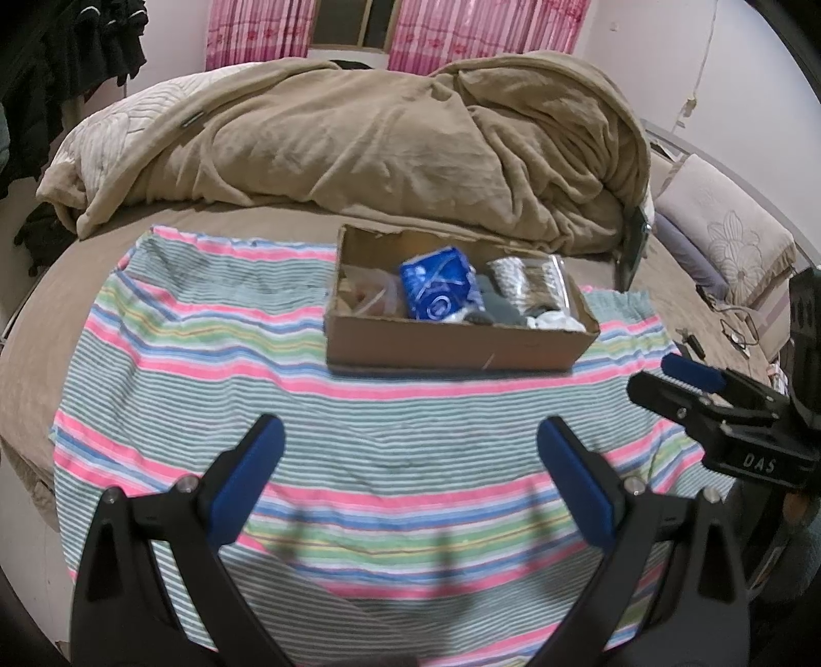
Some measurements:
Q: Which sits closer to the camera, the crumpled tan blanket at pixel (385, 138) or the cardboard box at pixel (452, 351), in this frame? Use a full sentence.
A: The nearer to the camera, of the crumpled tan blanket at pixel (385, 138) and the cardboard box at pixel (452, 351), is the cardboard box.
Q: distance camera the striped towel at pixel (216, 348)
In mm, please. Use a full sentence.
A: The distance between the lens and the striped towel at pixel (216, 348) is 248 millimetres.
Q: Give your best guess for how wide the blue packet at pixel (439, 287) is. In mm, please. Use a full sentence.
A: The width of the blue packet at pixel (439, 287) is 59 millimetres.
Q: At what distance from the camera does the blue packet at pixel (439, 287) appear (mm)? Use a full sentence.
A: The range from the camera to the blue packet at pixel (439, 287) is 256 millimetres.
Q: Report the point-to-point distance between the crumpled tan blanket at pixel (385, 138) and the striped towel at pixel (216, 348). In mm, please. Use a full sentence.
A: The segment joining the crumpled tan blanket at pixel (385, 138) and the striped towel at pixel (216, 348) has a length of 386 millimetres.
